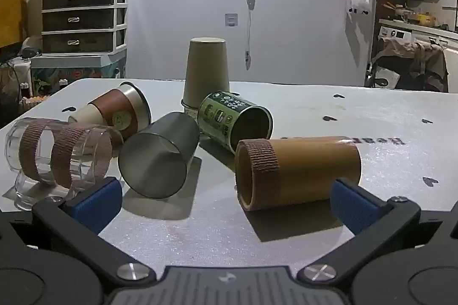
1. If you crop this photo from the top edge downward, is the grey metal cup at (159, 157) the last of the two to be cut away, compared with the tan paper cup at (206, 73)?
yes
2. Would a depth camera at this viewpoint give the tan paper cup at (206, 73) a lesser depth reading than the grey metal cup at (159, 157)?
no
3. Which of the tan paper cup at (206, 73) or the brown-sleeved cup at (119, 113) would a right-to-left scan of the image pass over first?
the tan paper cup
4. Is it correct to say that the tan paper cup at (206, 73) sits farther from the camera than the brown cylinder cup at (297, 172)?
yes
5. If this photo were rotated 90 degrees clockwise, would the brown-sleeved cup at (119, 113) end up below or above the green printed cup at (234, 121)?
above
